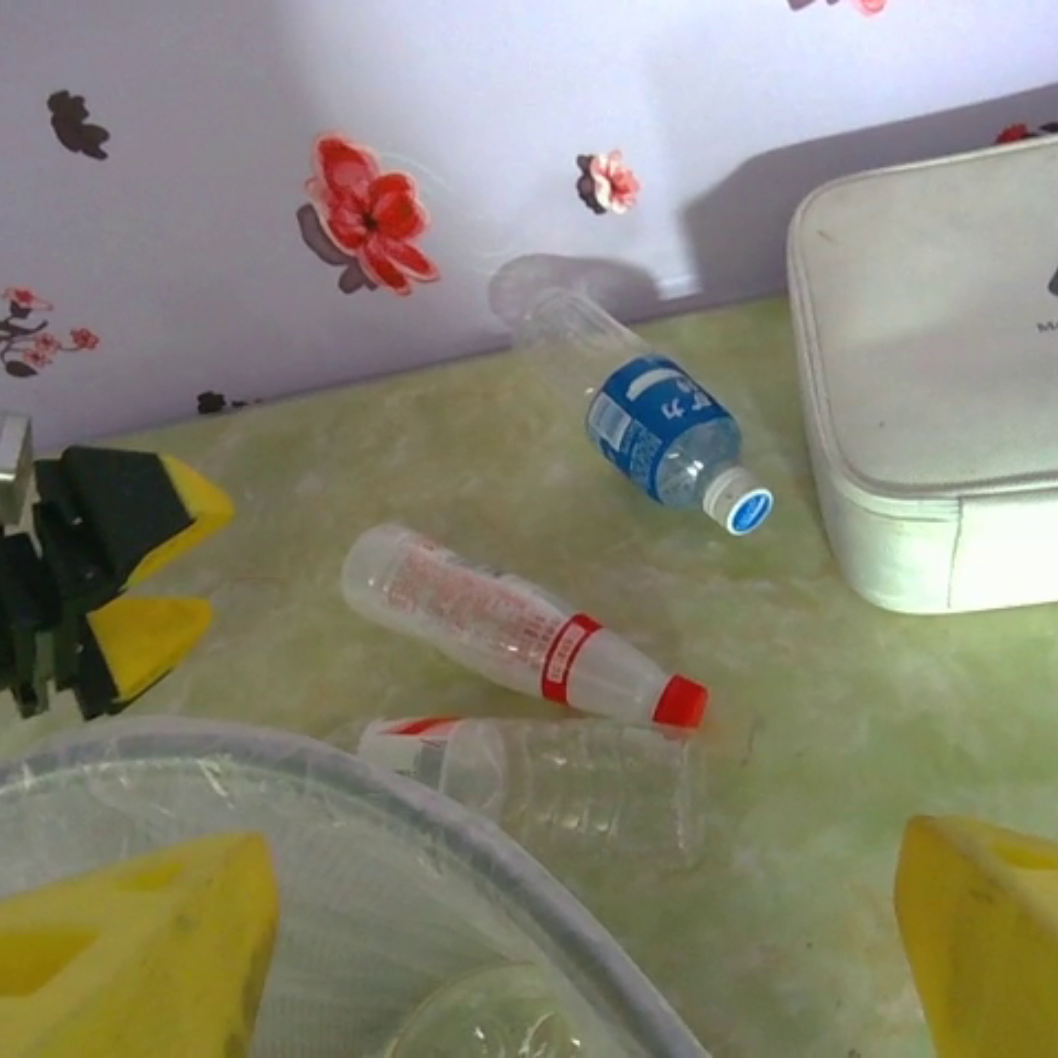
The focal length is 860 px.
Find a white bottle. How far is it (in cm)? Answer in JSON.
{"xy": [486, 618], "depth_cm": 43.0}
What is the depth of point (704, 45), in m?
0.464
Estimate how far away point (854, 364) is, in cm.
40.2
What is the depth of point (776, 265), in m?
0.578
